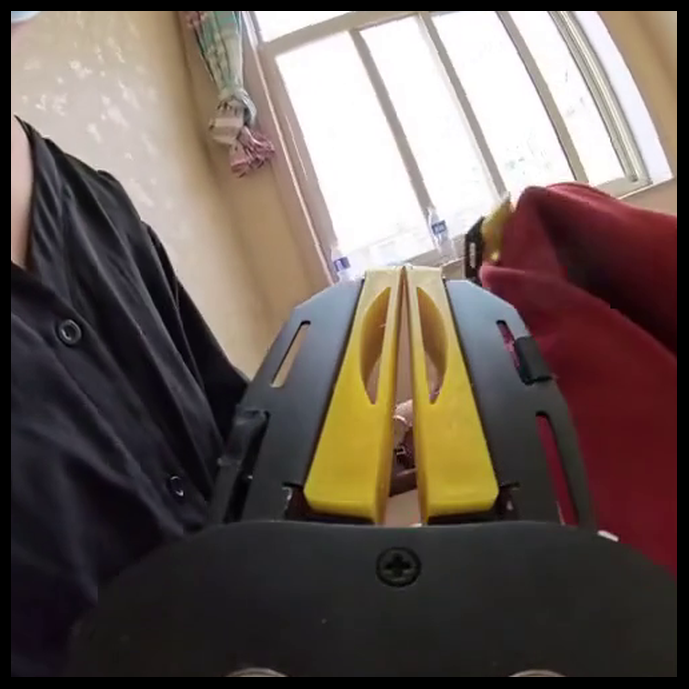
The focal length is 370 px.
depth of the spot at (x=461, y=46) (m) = 1.62
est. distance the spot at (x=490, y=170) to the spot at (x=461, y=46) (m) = 0.80
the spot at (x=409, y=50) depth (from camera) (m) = 1.68
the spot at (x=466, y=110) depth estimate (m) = 1.69
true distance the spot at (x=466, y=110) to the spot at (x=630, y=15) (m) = 1.25
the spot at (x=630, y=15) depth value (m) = 1.15
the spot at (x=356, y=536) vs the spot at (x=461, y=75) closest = spot at (x=356, y=536)
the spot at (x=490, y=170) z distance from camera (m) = 1.74
